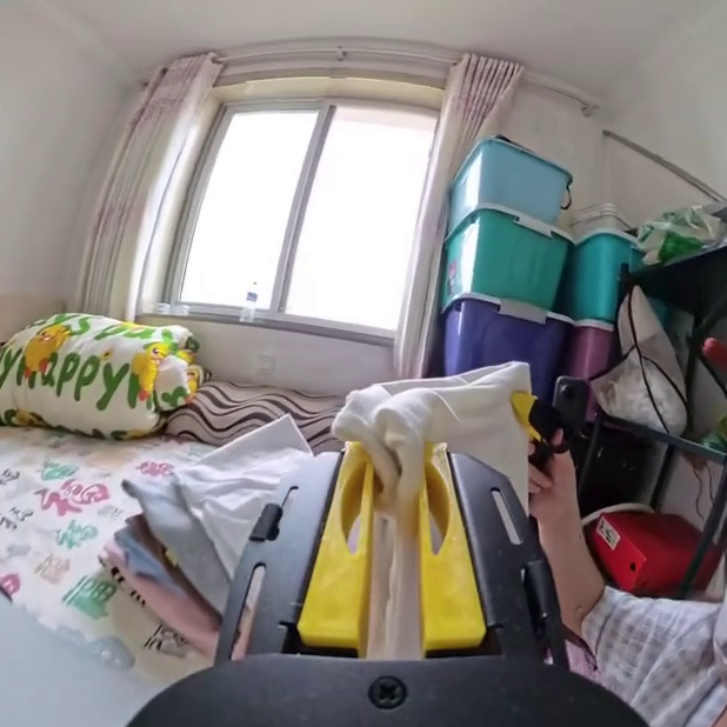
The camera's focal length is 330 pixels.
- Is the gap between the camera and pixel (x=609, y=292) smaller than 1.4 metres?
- yes
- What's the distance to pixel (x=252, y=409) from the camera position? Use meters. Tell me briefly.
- Relative to the camera, pixel (x=252, y=409) sits at a depth of 1.444 metres.
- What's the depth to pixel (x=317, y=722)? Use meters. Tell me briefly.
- Pixel (x=317, y=722) appears at a camera distance of 0.031 metres.
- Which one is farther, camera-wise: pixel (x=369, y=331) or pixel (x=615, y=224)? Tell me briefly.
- Of pixel (x=369, y=331) and pixel (x=615, y=224), the more distant from the viewpoint is pixel (x=369, y=331).
